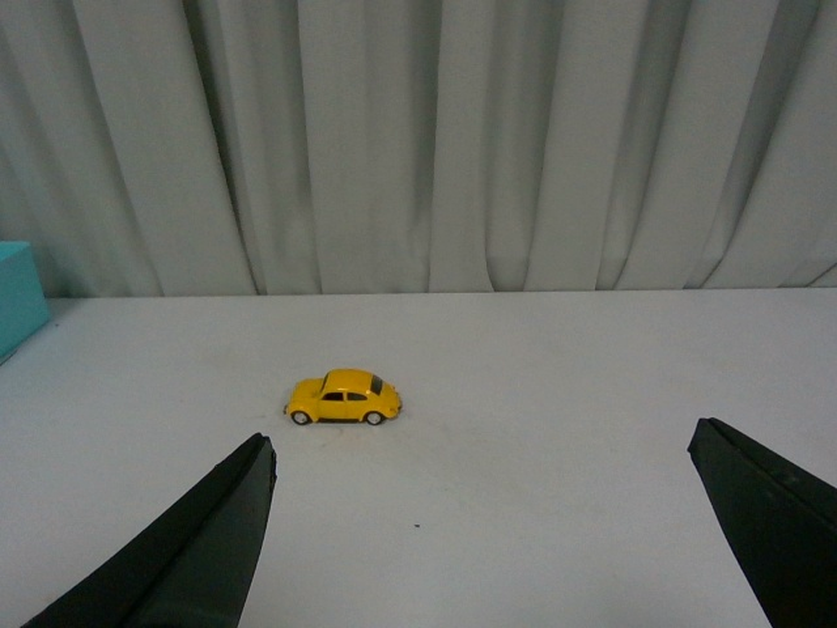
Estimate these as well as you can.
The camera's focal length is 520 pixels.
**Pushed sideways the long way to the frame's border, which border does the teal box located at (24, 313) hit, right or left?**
right

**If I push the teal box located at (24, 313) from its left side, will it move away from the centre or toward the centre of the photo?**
toward the centre

